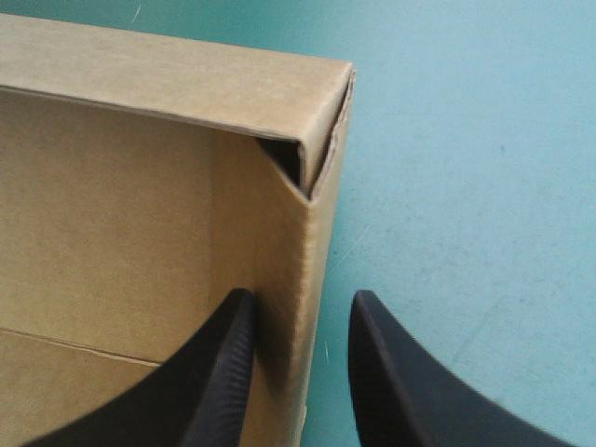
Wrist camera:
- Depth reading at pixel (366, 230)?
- That's 27.0cm.
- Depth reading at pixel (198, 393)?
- That's 7.2cm.
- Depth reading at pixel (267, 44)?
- That's 29.4cm.
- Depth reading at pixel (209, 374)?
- That's 7.9cm.
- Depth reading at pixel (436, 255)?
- That's 26.5cm.
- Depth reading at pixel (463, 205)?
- That's 26.9cm.
